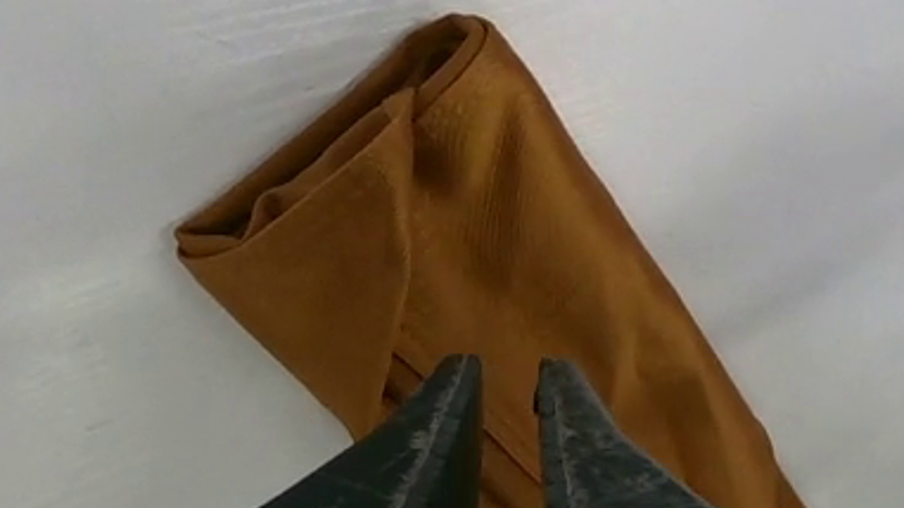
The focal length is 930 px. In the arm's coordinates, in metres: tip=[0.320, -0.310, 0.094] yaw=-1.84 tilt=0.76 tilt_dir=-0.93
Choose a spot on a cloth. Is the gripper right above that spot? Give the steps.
Cloth: pixel (435, 221)
Where the gripper would land: (376, 274)
Error right in the image ≈ 0.019 m
Error up in the image ≈ 0.006 m
Image right, in the arm's axes = (cos(yaw), sin(yaw)) = (cos(-1.84), sin(-1.84)) = (-0.266, -0.964)
Image up, in the arm's axes = (-sin(yaw), cos(yaw)) = (0.964, -0.266)
Move = error right × image right + error up × image up = 0.019 × (-0.266, -0.964) + 0.006 × (0.964, -0.266) = (0.001, -0.020) m
Goal = tip + move = (0.320, -0.310) + (0.001, -0.020) = (0.321, -0.330) m
Length of the move = √(0.001² + (-0.020)²) = 0.02002 m
Lined up (within 0.02 m)? 0.02002 ≥ 0.02, so no
